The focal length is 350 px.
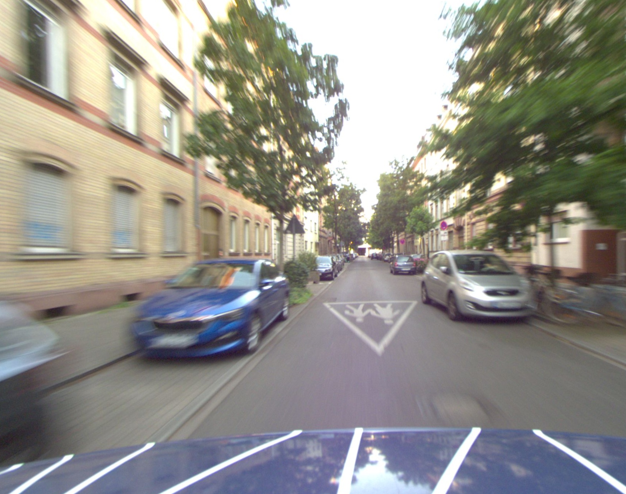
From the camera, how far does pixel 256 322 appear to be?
18.9 ft

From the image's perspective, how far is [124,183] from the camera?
1046 cm

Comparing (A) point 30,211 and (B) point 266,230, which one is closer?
(A) point 30,211

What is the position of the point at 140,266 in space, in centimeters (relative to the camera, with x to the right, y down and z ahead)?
(-496, 59, 1108)

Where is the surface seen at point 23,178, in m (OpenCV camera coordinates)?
(-5.67, -1.36, 7.87)

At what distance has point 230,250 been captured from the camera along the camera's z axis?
18.6 meters

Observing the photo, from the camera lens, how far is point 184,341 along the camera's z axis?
16.0 ft

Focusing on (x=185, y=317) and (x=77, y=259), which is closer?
(x=185, y=317)

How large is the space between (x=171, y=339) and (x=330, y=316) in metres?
5.05

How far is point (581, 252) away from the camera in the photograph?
12011 millimetres

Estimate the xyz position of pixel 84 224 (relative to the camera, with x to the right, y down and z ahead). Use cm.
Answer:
(-529, -50, 908)

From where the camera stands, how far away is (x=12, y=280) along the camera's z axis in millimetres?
7328

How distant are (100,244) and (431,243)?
37.9 meters

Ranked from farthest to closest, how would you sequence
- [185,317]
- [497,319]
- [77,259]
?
[77,259], [497,319], [185,317]

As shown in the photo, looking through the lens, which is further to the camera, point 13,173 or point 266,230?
point 266,230

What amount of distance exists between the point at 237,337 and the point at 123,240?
7233mm

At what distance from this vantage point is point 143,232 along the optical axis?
36.8ft

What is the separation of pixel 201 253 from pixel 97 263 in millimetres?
5635

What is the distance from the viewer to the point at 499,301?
6640 mm

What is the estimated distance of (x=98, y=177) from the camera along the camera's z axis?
31.2ft

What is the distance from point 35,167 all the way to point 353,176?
32196mm

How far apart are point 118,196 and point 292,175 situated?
5.14 meters

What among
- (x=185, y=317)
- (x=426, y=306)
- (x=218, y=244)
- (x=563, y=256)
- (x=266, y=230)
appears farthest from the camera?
(x=266, y=230)
